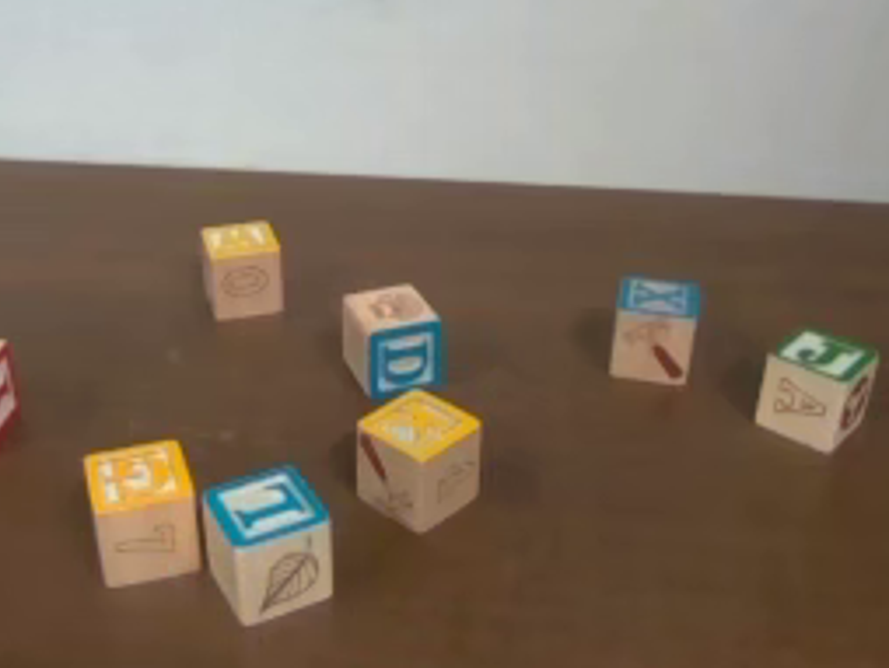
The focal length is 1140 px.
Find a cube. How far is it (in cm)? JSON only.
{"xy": [141, 477], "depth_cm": 35.0}
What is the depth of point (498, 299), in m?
0.512
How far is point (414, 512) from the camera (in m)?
0.370
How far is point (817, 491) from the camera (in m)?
0.394
